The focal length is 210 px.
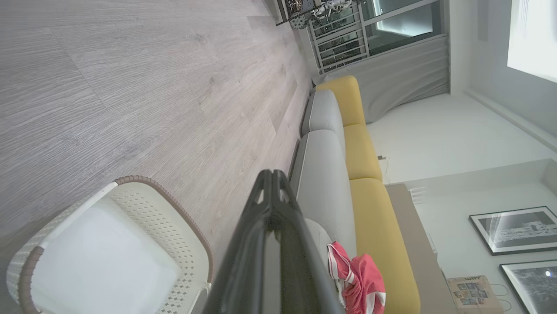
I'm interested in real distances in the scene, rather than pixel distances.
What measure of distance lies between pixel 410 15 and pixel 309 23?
1.687 m

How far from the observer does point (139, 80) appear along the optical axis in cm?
57.8

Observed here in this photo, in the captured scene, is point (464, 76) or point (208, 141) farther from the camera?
point (464, 76)

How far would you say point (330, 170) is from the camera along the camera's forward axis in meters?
1.399

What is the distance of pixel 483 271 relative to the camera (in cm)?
161.6

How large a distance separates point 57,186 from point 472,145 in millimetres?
3365

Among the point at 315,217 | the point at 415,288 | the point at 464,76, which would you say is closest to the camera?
the point at 315,217

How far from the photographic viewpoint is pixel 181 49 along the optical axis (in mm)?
765

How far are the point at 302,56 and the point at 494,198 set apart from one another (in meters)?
2.918

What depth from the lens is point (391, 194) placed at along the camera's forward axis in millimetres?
2184

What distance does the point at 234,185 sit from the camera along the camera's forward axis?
2.941 ft

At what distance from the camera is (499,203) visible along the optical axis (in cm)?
201.6

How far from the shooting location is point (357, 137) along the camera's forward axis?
2735mm

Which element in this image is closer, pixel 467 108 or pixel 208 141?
pixel 208 141

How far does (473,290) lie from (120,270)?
216.1cm

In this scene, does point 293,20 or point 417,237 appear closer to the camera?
point 417,237

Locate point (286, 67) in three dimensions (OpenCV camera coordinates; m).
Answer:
(0.095, -0.841, 2.170)

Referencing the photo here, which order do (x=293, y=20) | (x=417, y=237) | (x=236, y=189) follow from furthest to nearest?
(x=293, y=20) → (x=417, y=237) → (x=236, y=189)

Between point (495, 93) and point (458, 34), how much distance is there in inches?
41.15

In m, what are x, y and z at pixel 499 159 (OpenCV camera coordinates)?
(2.313, 0.107, 2.098)

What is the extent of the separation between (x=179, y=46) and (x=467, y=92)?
4.343 metres

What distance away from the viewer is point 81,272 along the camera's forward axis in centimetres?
33.6

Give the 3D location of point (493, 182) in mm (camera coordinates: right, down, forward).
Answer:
(2277, 346, 2129)
